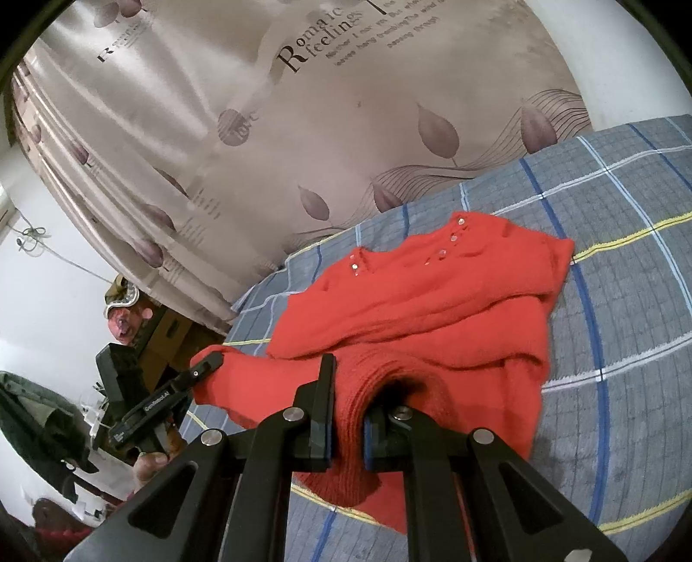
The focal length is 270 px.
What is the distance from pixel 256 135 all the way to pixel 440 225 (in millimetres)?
351

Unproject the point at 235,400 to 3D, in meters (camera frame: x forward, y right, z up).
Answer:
(0.229, -0.107, -0.104)

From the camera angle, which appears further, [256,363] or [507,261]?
[256,363]

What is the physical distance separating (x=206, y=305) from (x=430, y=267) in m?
0.86

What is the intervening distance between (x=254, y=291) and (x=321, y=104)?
0.58m

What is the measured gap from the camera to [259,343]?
1.714 ft

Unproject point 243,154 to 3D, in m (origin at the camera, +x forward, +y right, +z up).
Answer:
(0.437, -0.196, 0.267)

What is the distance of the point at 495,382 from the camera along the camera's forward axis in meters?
0.17

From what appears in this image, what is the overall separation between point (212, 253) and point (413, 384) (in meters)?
0.76

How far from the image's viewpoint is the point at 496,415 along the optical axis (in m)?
0.15

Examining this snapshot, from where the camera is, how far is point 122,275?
979 millimetres

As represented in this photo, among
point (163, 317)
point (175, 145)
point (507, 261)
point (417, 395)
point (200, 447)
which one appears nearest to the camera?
point (200, 447)

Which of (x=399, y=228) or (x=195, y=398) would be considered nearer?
(x=195, y=398)

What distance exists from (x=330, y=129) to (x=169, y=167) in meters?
0.40

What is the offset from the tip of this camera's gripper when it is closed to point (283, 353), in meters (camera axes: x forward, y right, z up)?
(0.255, -0.093, -0.052)

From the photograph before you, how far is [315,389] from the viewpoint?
0.324 feet

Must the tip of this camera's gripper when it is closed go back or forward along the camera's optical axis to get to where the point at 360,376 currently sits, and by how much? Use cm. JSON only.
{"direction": "back", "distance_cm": 3.8}

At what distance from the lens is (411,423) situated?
75 mm

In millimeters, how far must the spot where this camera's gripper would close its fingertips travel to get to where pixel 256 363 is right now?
138

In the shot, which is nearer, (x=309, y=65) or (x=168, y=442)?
(x=168, y=442)

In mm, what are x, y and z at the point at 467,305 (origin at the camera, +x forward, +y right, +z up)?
(216, 107, -10)

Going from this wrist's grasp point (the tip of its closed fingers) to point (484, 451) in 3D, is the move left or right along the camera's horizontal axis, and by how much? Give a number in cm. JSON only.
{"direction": "right", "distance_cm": 3.9}

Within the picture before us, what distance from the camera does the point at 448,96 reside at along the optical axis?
254 millimetres

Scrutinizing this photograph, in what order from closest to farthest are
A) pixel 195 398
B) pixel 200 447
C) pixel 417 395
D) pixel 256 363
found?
pixel 200 447, pixel 417 395, pixel 256 363, pixel 195 398

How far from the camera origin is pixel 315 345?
33.8 centimetres

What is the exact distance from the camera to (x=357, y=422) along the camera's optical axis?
0.08 metres

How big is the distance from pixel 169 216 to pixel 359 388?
2.455 ft
